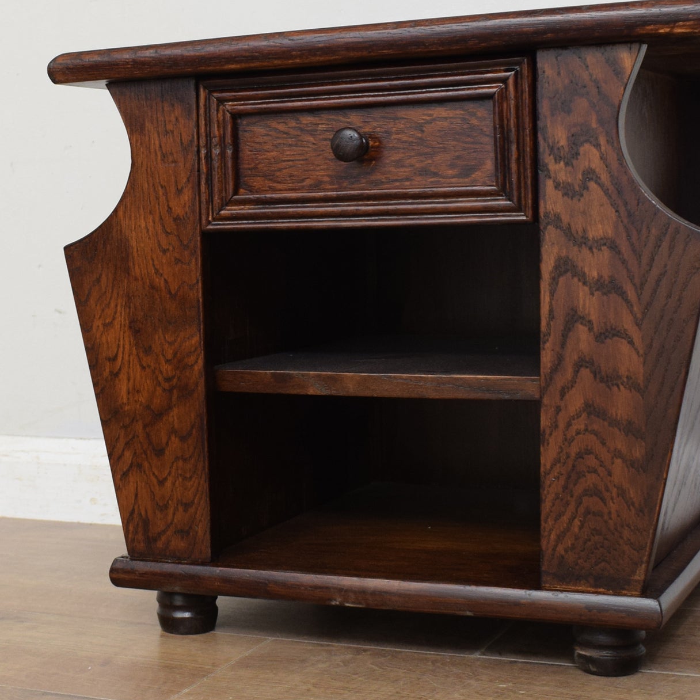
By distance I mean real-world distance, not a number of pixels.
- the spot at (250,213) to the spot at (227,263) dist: 0.09 m
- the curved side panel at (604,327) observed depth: 1.28 m
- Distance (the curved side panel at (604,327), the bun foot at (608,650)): 0.25 m
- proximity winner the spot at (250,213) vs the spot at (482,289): The spot at (250,213)
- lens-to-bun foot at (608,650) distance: 1.30 m
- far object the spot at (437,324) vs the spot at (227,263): The spot at (437,324)
